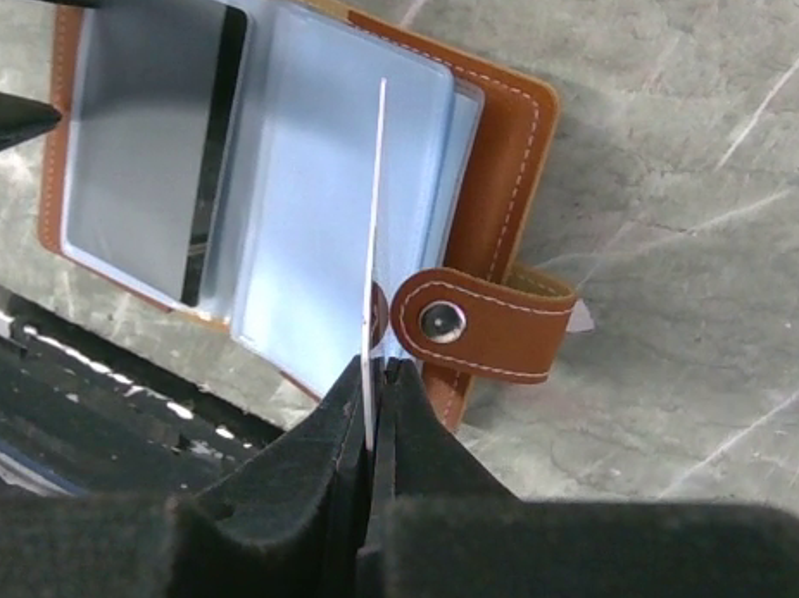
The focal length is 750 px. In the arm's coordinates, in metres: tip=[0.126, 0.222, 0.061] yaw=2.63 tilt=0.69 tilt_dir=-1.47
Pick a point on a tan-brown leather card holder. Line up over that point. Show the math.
Tan-brown leather card holder: pixel (513, 302)
Where the gripper would land: (479, 290)
Gap right in the picture ≈ 0.022 m
Gap up in the picture ≈ 0.014 m
Picture right, in the arm's axes = (cos(yaw), sin(yaw)) = (cos(2.63), sin(2.63)) = (-0.872, 0.490)
Picture up, in the arm's axes = (-sin(yaw), cos(yaw)) = (-0.490, -0.872)
Move = gap right · picture right + gap up · picture up = 0.022 · (-0.872, 0.490) + 0.014 · (-0.490, -0.872) = (-0.026, -0.001) m
New position = tip + move = (0.126, 0.222) + (-0.026, -0.001) = (0.100, 0.221) m
Distance to move = √((-0.026)² + (-0.001)²) = 0.026 m
Lined up before moving (within 0.02 m)? 0.026 ≥ 0.02, so no
